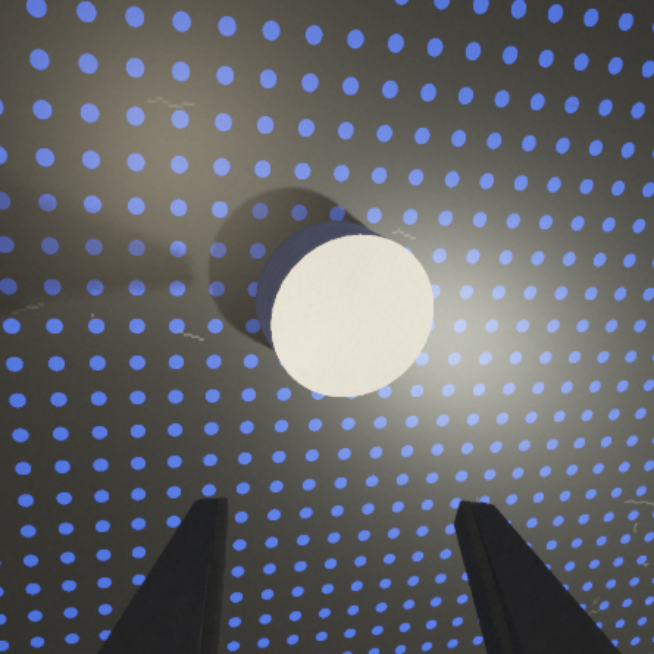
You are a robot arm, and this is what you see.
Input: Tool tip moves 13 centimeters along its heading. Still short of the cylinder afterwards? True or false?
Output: False.
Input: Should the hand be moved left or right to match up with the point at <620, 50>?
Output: Right.
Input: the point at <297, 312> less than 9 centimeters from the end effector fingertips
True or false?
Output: True.
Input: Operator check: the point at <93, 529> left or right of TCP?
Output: Left.
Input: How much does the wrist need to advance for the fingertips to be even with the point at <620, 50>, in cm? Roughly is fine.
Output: 12 centimeters.
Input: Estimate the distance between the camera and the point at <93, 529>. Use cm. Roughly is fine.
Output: 20 centimeters.
